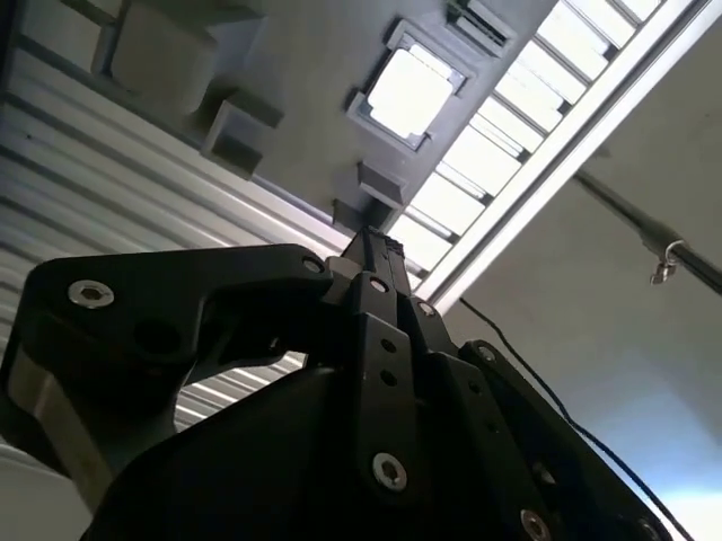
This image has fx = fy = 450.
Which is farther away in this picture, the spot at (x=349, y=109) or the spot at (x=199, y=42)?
The spot at (x=349, y=109).
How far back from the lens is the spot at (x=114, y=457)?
Somewhere near 6.1 cm.
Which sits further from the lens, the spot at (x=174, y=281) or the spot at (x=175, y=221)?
The spot at (x=175, y=221) lies farther out.
